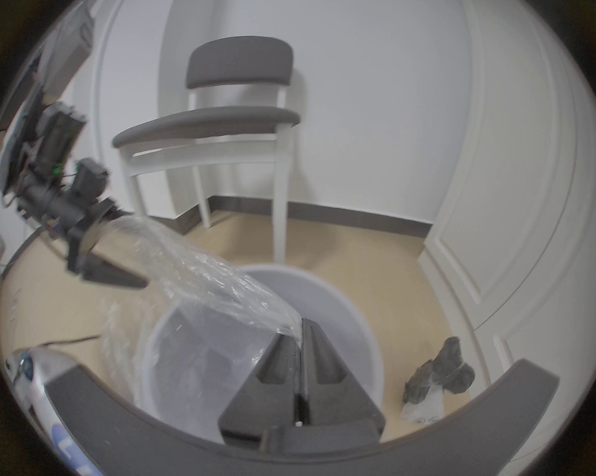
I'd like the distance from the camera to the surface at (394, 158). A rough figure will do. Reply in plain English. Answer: 592 mm, roughly.
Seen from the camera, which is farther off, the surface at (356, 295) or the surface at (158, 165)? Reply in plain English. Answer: Farther: the surface at (356, 295)
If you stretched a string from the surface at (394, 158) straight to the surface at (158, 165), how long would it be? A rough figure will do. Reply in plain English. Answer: Just about 807 mm.
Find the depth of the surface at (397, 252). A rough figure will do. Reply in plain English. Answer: The depth is 660 mm.
